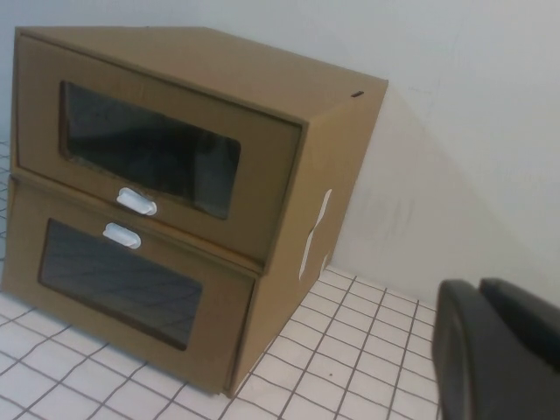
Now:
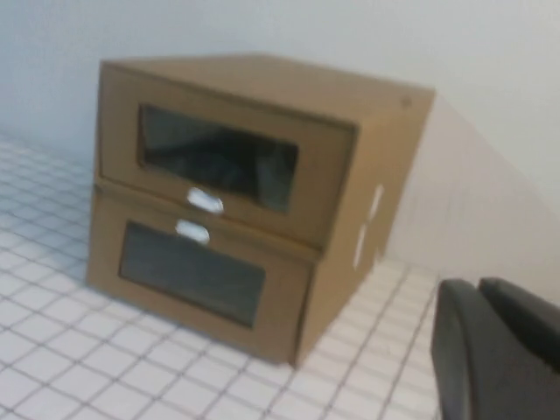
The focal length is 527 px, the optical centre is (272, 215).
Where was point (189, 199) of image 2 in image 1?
[119, 198]
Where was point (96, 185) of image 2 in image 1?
[13, 177]
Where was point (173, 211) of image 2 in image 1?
[101, 211]
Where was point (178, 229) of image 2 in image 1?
[105, 233]
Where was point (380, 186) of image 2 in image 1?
[328, 190]
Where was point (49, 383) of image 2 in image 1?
out of view
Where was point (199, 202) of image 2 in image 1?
[130, 203]
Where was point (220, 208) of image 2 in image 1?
[154, 211]
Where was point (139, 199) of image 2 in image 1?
[64, 195]
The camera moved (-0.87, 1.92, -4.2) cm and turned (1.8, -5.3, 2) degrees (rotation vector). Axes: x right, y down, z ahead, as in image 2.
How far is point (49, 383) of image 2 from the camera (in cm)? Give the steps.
In image 1: out of view, so can't triangulate
Depth ~ 49.1 cm
